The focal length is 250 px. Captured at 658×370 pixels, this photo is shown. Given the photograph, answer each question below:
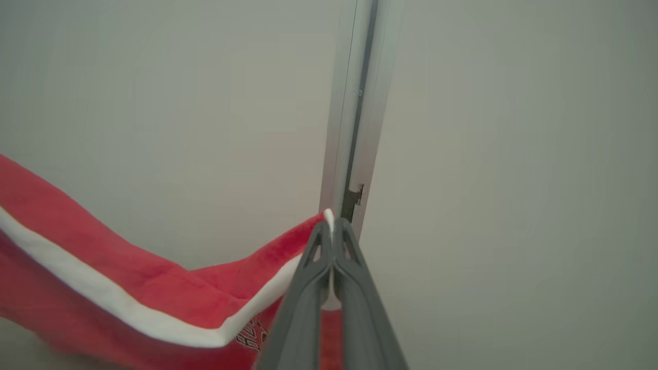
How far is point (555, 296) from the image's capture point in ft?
1.121

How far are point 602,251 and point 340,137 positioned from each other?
0.368m

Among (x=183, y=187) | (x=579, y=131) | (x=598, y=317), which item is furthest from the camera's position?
(x=183, y=187)

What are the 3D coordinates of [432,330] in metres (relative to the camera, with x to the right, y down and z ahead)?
(0.175, 0.211, 0.426)

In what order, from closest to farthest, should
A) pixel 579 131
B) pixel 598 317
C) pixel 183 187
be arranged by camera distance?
1. pixel 579 131
2. pixel 598 317
3. pixel 183 187

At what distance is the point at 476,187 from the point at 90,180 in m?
0.776

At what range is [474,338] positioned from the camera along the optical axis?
1.328 feet

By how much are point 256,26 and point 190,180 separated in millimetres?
286

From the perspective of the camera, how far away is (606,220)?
0.292m

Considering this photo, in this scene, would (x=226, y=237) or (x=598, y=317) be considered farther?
(x=226, y=237)

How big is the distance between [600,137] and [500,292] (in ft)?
0.755

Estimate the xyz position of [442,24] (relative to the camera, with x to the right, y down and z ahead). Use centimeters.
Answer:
(13.0, -20.7, 28.4)

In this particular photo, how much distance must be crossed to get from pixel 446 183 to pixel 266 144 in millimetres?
275

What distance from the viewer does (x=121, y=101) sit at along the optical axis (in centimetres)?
46.5

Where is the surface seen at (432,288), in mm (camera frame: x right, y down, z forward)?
(162, 130, 400)

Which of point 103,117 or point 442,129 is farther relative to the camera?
point 103,117

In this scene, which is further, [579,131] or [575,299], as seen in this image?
[575,299]

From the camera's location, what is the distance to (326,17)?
32.1cm

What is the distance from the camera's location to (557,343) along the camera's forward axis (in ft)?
1.183

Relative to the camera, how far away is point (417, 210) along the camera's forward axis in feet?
1.205

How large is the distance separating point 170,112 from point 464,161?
18.78 inches

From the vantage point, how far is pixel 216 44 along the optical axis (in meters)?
0.376

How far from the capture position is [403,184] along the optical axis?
0.363m
